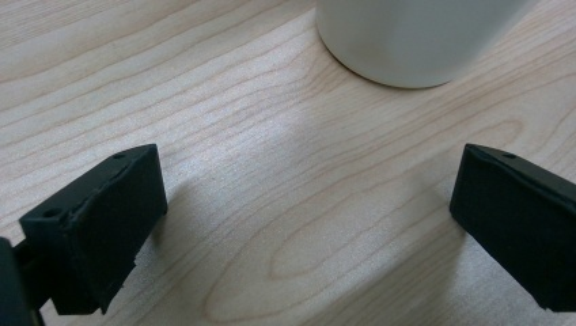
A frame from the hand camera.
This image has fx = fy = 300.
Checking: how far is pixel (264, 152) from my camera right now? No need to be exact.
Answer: About 11 cm.
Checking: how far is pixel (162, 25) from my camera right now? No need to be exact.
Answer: About 13 cm.
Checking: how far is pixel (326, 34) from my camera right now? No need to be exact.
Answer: About 12 cm.
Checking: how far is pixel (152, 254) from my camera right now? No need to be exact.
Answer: About 9 cm.
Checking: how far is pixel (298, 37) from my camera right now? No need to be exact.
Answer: About 13 cm.
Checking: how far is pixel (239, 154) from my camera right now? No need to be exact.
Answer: About 11 cm.
